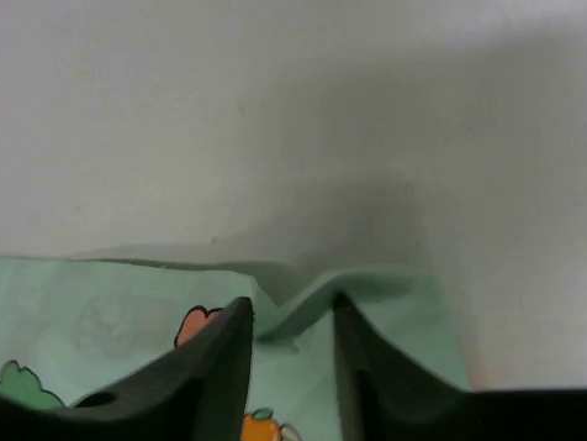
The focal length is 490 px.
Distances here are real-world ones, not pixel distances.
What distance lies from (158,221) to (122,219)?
0.021m

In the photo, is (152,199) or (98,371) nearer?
(152,199)

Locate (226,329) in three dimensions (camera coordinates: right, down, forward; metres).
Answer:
(-0.015, 0.025, 0.111)

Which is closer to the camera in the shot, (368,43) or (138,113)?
(368,43)

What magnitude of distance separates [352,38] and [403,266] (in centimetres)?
8.1

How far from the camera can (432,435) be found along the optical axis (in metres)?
0.038

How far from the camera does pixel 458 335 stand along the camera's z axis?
0.579ft

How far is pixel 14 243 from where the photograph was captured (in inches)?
10.54

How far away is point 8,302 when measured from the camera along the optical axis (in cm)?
28.8

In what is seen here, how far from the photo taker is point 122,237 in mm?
231

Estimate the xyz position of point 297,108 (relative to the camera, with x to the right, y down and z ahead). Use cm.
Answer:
(0.2, -4.0, 17.7)

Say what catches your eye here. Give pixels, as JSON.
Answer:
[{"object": "placemat", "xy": [74, 311]}]

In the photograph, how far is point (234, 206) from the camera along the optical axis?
0.200 metres

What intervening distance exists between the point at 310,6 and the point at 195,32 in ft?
0.154

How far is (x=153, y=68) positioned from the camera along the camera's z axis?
19.8cm

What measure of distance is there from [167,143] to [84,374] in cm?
15.0

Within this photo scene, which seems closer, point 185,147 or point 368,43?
point 368,43

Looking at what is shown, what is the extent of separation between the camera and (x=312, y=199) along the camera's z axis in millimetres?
185
